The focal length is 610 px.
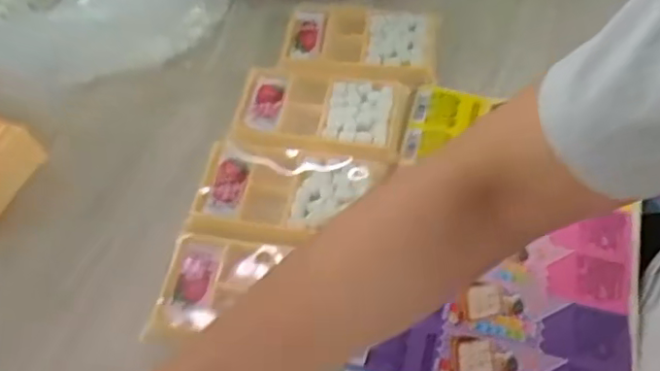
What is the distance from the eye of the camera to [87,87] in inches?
19.81

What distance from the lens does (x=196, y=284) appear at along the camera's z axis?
41.4 centimetres

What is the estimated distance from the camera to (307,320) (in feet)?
0.972

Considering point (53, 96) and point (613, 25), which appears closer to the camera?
point (613, 25)

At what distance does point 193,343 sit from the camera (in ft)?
0.960

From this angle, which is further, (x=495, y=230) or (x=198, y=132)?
(x=198, y=132)

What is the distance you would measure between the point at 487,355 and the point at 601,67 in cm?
20.3

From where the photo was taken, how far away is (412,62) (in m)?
0.512

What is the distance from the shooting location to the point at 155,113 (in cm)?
51.9

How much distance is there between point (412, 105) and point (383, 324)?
251 millimetres

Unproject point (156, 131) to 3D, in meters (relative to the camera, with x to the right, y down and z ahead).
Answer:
(-0.148, -0.046, 0.518)

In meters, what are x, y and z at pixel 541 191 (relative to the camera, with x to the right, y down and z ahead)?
(0.100, 0.003, 0.287)

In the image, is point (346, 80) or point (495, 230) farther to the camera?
point (346, 80)

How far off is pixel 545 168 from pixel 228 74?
1.043ft

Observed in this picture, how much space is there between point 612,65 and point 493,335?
0.204 meters

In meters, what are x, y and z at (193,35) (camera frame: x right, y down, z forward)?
(-0.120, -0.132, 0.534)

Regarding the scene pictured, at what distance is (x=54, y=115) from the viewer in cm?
49.6

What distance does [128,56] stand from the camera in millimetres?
508

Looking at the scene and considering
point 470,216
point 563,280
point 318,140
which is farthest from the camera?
point 318,140

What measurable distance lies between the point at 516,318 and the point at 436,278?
12.0cm

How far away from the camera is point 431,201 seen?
0.945 feet

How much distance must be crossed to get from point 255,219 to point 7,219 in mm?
199

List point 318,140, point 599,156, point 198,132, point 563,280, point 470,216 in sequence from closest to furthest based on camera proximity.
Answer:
point 599,156
point 470,216
point 563,280
point 318,140
point 198,132
